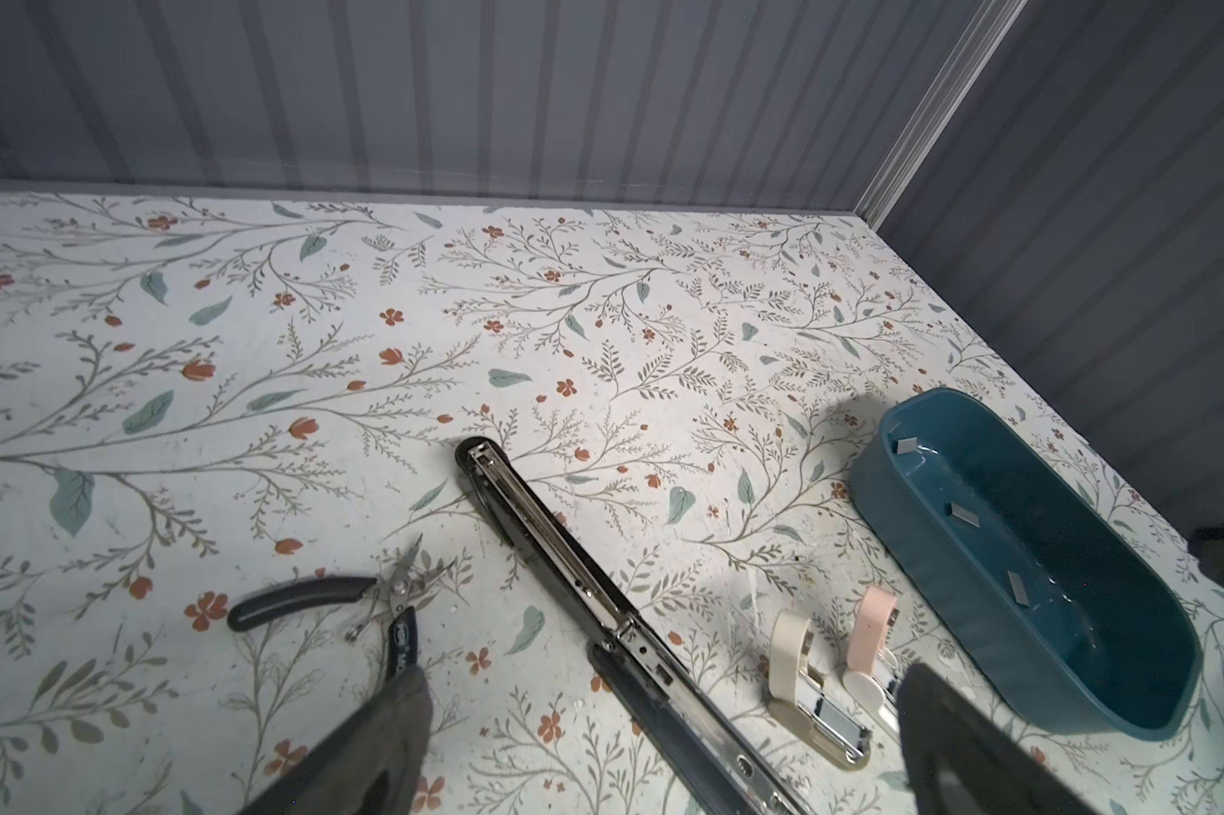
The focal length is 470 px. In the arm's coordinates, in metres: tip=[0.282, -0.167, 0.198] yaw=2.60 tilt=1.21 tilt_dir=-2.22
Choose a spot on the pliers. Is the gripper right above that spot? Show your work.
Pliers: pixel (301, 594)
Where the gripper would land: (552, 801)
Offset right in the picture ≈ -0.136 m
Offset up in the picture ≈ 0.073 m
Picture right, in the arm's axes = (cos(yaw), sin(yaw)) = (cos(2.60), sin(2.60)) = (-0.857, 0.516)
Picture up, in the arm's axes = (-sin(yaw), cos(yaw)) = (-0.516, -0.857)
Move = offset right × picture right + offset up × picture up = -0.136 × (-0.857, 0.516) + 0.073 × (-0.516, -0.857) = (0.079, -0.133) m
Target = tip + move = (0.282, -0.167) + (0.079, -0.133) = (0.361, -0.300) m
Distance to move = √(0.079² + (-0.133)²) = 0.155 m
Lined up (within 0.02 m)? 0.155 ≥ 0.02, so no
